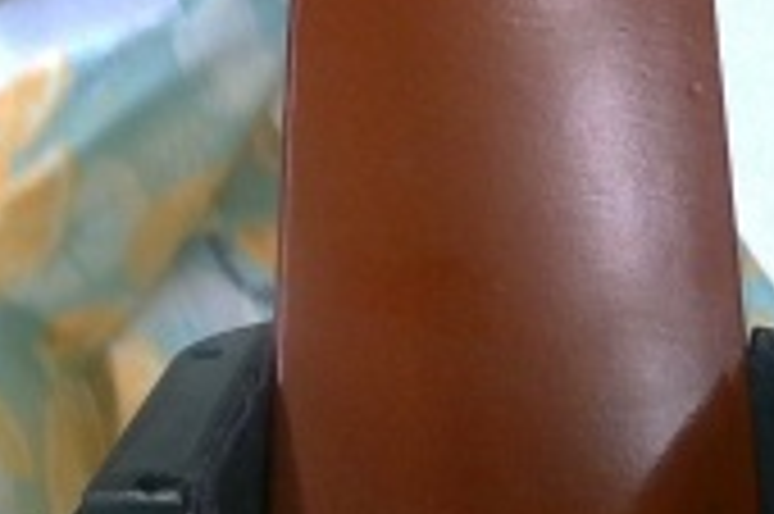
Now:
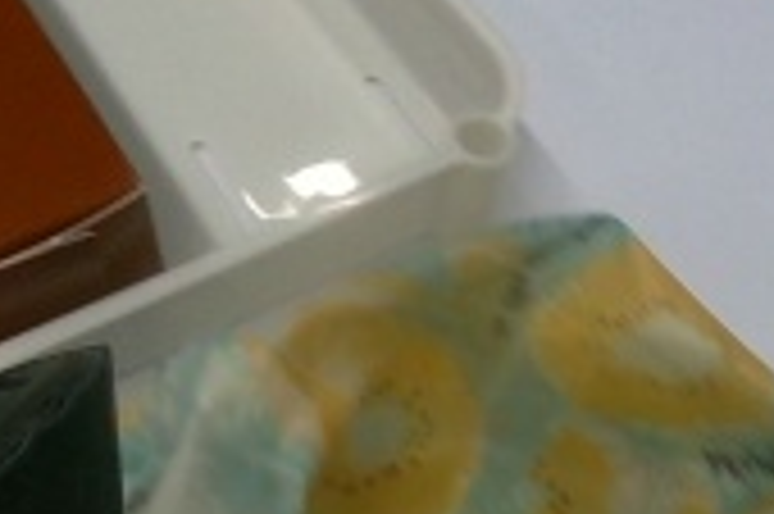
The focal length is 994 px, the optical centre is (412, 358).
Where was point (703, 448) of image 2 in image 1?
hidden
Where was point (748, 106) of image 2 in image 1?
out of view
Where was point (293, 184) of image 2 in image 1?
out of view
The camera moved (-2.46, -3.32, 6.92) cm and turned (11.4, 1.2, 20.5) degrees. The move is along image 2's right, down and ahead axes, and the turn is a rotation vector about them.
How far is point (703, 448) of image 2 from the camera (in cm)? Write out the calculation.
In image 1: hidden, so can't triangulate
Depth by eye ≈ 19.0 cm
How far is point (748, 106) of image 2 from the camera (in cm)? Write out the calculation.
In image 1: out of view, so can't triangulate
Depth by eye ≈ 31.0 cm
